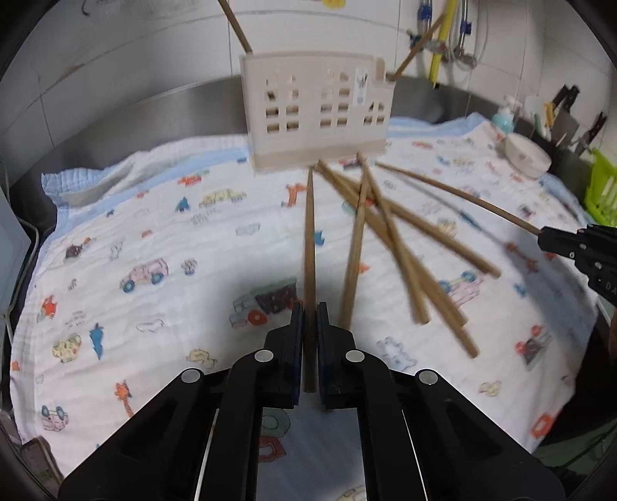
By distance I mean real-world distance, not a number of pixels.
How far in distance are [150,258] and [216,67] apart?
29.2 centimetres

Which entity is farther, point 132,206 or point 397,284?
point 132,206

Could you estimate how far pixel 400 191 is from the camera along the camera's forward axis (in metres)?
0.25

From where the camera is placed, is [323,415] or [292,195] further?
[292,195]

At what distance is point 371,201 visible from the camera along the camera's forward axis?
0.769 feet

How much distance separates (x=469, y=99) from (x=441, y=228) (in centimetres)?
58.8

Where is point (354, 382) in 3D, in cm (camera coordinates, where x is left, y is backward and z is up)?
(-1.5, -7.1, -4.5)

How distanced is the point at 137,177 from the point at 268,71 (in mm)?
232

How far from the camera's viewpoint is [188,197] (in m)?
0.24

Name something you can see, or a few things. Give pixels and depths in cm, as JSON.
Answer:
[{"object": "patterned cloth", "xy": [162, 239], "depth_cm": 19.5}, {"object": "utensil holder", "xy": [316, 112], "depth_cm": 23.6}]

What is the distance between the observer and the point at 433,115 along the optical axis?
47.5 centimetres

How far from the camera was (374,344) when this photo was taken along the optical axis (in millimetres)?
139

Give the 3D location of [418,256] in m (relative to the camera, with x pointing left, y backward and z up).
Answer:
(-0.091, -0.187, -0.006)

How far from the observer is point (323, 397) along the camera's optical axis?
70 mm

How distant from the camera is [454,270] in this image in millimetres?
177

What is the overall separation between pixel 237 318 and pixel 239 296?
0.058ft

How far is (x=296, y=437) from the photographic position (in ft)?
0.33

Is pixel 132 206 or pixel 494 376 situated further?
pixel 132 206
